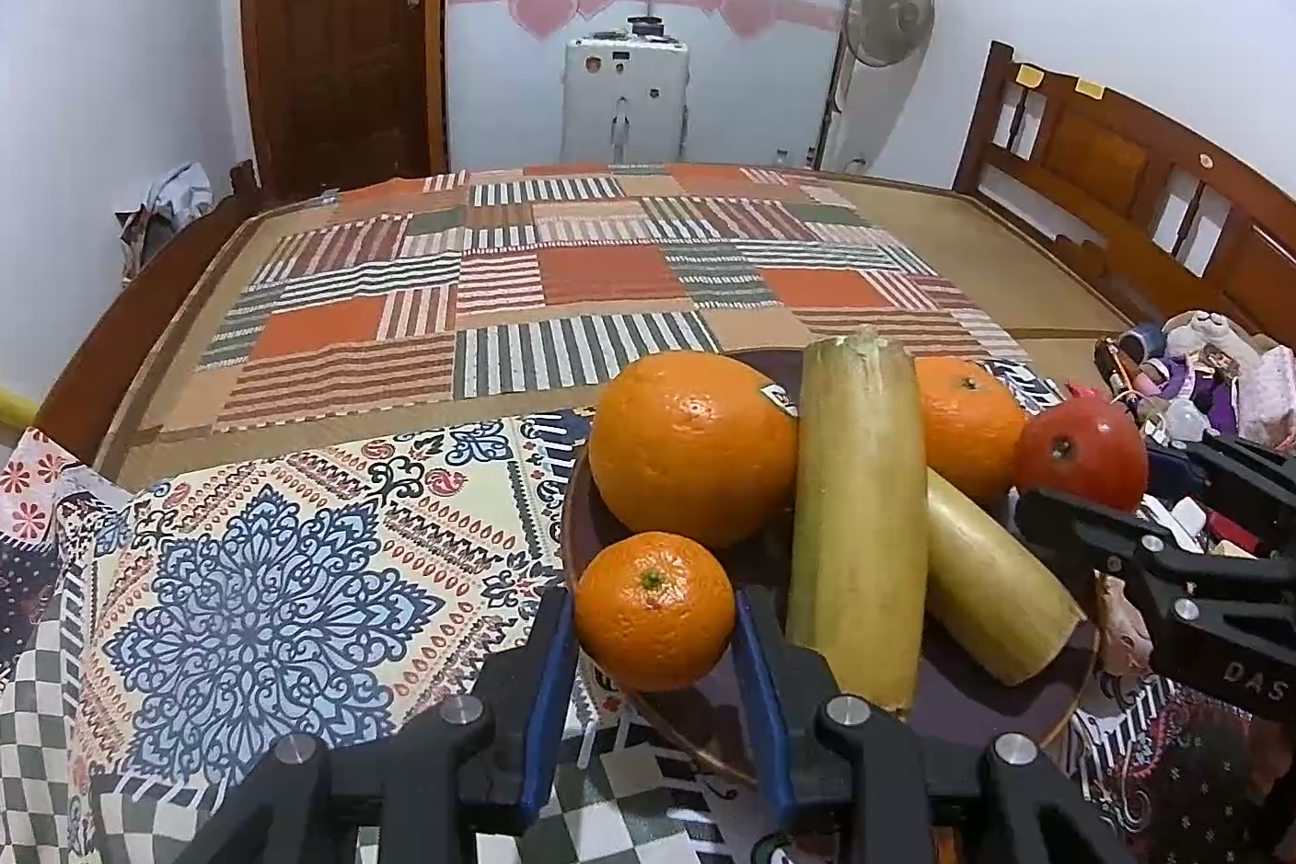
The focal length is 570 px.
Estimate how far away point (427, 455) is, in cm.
22.3
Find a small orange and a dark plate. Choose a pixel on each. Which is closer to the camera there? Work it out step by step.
Small orange: pixel (654, 599), depth ~ 10.5 cm
Dark plate: pixel (961, 703), depth ~ 14.3 cm
Depths: 10.5 < 14.3
Closer to the camera: small orange
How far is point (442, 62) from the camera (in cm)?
142.7
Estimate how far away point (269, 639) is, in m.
0.155
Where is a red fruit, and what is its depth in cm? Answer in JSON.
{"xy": [1083, 445], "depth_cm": 14.0}
